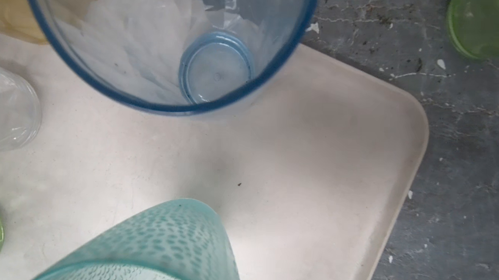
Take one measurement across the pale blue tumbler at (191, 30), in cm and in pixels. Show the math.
True size ~ 7.3 cm
Edge pixels: (42, 30), (304, 30)
Size in pixels = 304 - 42 = 262 px
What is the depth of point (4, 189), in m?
0.213
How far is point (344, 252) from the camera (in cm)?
22.5
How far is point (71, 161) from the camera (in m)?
0.211
